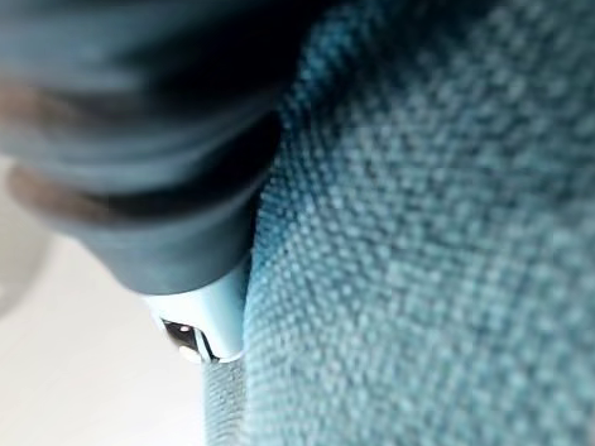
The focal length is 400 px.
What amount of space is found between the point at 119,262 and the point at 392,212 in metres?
0.053

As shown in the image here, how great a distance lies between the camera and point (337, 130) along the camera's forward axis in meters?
0.070

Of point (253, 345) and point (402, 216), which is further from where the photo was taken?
point (253, 345)

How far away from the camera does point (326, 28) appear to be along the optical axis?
6.9cm

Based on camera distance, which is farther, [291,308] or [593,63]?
[291,308]

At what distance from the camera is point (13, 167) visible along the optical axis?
0.078 m

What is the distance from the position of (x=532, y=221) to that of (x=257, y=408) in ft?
0.201

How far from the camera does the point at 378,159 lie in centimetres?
6.4

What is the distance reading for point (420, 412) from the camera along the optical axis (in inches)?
2.11

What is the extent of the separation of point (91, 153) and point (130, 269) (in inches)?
1.05

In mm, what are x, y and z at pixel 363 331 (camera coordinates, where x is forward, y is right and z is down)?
(62, 10, 17)

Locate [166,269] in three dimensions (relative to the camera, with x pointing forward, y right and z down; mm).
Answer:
(81, -27, 10)

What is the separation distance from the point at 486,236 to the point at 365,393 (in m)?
0.030

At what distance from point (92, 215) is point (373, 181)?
4.9 centimetres

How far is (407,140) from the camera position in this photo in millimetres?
61

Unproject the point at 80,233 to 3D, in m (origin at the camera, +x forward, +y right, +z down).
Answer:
(0.072, -0.039, 0.002)

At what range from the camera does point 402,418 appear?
0.055 metres

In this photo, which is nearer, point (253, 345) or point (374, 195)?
point (374, 195)

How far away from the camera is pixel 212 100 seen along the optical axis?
62 mm

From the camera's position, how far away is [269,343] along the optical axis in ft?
0.259

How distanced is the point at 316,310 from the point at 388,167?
2.7cm
